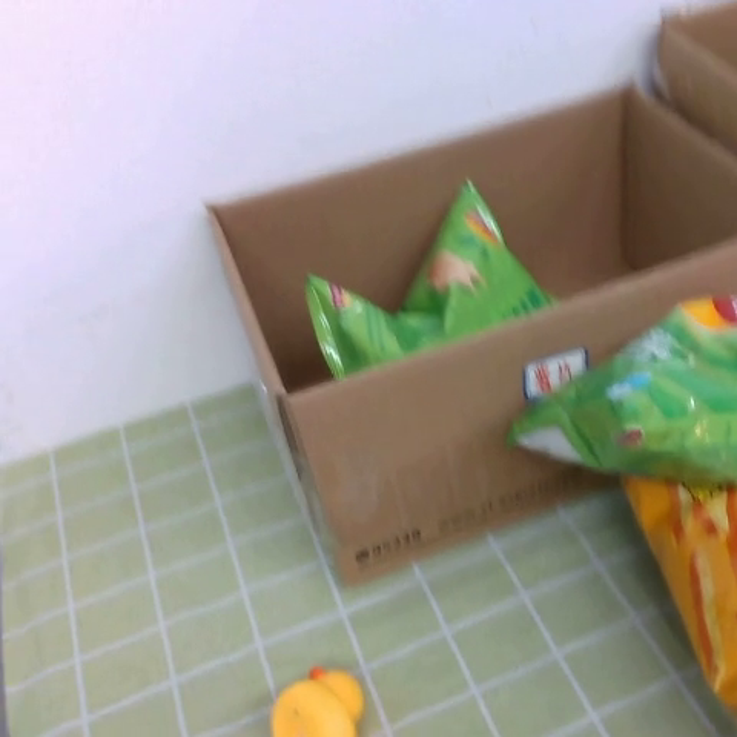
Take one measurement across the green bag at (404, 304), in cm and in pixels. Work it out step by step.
Actual size ≈ 14.6 cm
Edge pixels: (322, 354), (504, 245)
Size in pixels = √((504 - 322)² + (354 - 245)²) = 212 px
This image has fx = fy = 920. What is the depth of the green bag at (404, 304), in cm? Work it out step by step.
Distance = focal length · actual size / size in pixels = 920 · 14.6 / 212 = 63.4 cm
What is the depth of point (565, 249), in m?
0.731
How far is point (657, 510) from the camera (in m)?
0.486
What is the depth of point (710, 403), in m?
0.405
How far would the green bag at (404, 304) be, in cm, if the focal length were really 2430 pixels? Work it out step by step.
Distance = focal length · actual size / size in pixels = 2430 · 14.6 / 212 = 167.3 cm
